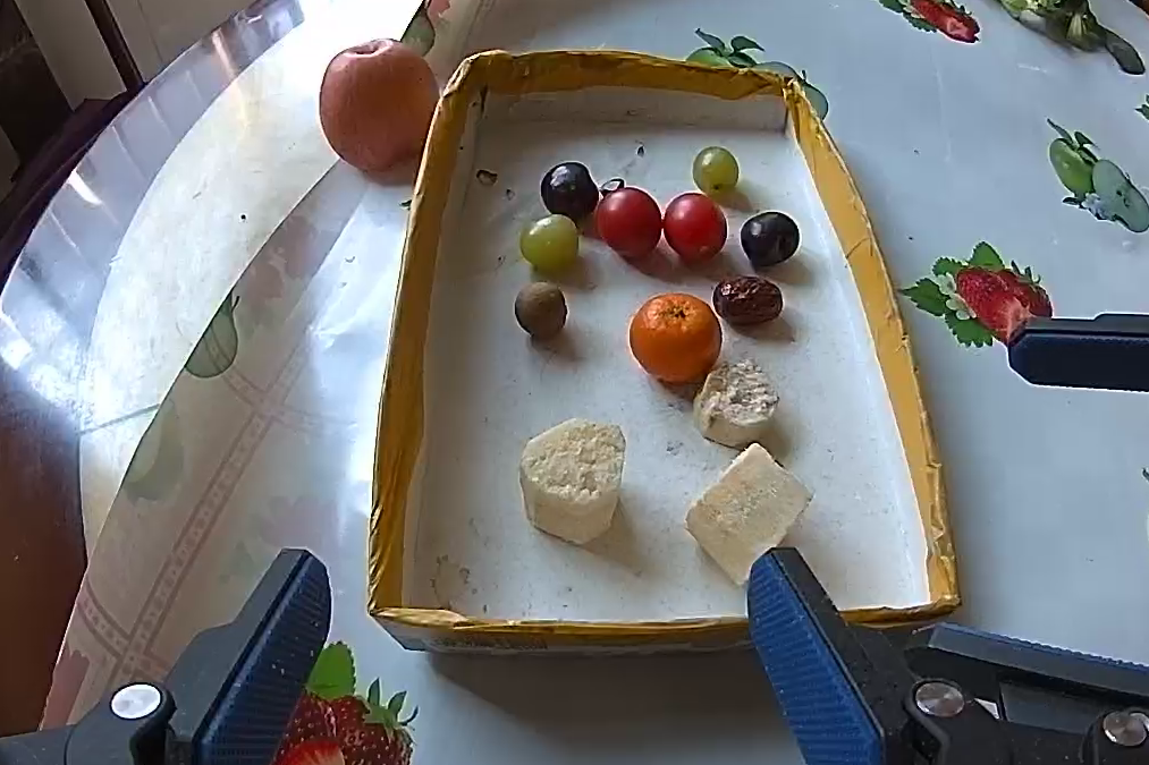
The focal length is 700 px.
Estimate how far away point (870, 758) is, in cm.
6.5
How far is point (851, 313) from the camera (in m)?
0.289
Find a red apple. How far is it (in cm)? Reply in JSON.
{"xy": [377, 104], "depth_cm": 33.3}
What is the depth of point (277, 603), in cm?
9.5
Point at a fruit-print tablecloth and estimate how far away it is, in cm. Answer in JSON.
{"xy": [970, 163], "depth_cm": 35.0}
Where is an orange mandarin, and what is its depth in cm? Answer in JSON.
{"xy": [672, 337], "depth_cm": 25.5}
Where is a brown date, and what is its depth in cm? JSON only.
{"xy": [749, 299], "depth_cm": 27.8}
